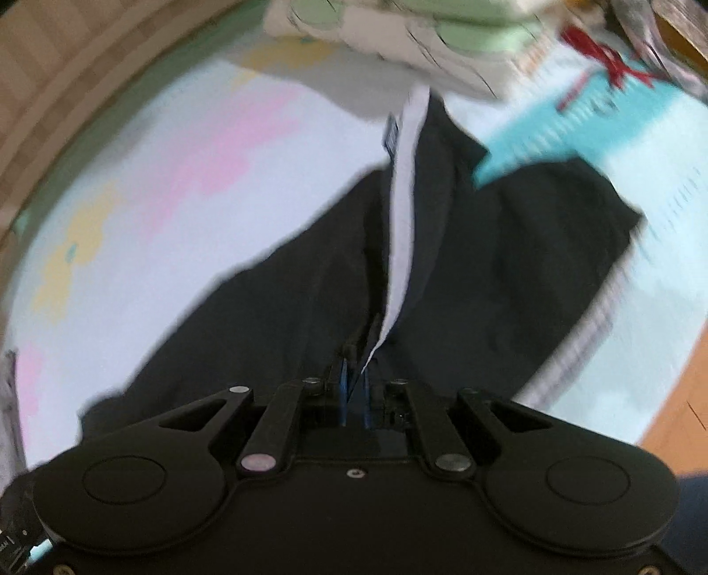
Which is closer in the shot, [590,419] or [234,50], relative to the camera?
[590,419]

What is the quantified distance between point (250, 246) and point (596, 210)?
277mm

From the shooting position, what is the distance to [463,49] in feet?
0.843

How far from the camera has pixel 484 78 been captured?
0.278m

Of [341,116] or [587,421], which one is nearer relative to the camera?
[587,421]

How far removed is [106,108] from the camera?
0.689 meters

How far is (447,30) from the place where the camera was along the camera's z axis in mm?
248

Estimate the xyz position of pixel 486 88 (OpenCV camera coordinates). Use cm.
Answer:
(13.2, -20.9, 27.8)

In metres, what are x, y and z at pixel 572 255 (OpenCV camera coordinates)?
(0.135, -0.022, 0.177)

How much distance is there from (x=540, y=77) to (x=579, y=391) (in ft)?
1.051

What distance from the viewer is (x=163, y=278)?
29.6 cm

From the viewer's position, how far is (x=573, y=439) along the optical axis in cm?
5.6

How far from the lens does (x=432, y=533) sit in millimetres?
40

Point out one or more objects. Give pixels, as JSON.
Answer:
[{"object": "pants", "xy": [465, 274]}]

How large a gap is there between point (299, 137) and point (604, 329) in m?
0.323

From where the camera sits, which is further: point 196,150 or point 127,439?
point 196,150

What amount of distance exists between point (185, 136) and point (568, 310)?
0.502 m

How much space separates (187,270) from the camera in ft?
0.947
